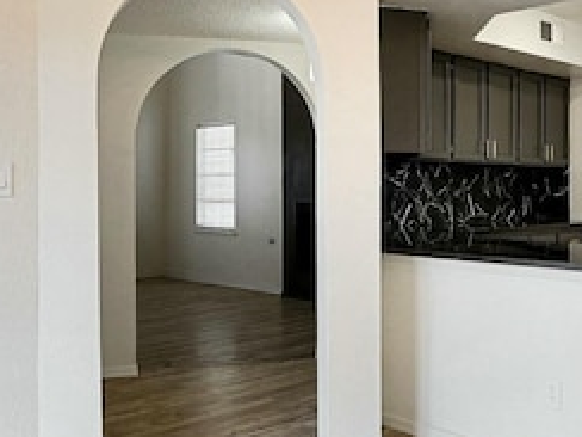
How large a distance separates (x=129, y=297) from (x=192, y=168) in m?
4.98

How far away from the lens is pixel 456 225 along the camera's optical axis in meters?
5.50

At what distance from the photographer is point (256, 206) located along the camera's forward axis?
9.06m

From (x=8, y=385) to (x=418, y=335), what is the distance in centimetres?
197

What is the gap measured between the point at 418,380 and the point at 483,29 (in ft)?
7.39

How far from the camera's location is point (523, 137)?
19.3 feet

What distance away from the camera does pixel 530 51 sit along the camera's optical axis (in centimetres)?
526

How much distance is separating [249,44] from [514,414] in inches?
131

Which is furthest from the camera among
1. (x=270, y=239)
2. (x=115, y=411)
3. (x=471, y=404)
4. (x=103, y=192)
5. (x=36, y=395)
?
(x=270, y=239)

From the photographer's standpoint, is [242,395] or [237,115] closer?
[242,395]

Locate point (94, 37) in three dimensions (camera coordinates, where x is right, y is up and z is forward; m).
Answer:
(-0.79, 0.74, 3.02)

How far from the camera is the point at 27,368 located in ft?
9.88

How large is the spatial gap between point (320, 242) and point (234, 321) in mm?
3799

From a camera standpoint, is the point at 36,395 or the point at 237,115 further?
the point at 237,115

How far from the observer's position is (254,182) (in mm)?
9120

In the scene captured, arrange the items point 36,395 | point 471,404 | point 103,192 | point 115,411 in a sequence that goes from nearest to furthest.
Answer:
point 36,395
point 471,404
point 115,411
point 103,192

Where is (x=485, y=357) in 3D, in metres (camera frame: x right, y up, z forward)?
(0.93, -0.65, 3.56)

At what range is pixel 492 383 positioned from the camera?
11.5 feet

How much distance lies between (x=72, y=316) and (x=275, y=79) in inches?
242

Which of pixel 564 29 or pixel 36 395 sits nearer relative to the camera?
pixel 36 395

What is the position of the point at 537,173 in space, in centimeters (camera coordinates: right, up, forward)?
(214, 40, 638)

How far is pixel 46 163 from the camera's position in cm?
300

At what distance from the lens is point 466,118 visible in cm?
530
